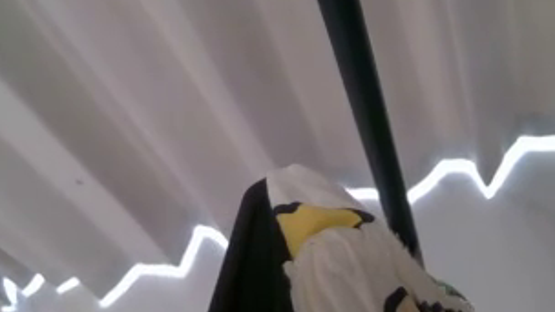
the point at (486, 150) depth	130 centimeters
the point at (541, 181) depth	130 centimeters
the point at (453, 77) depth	117 centimeters
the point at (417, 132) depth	130 centimeters
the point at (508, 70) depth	121 centimeters
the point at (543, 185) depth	130 centimeters
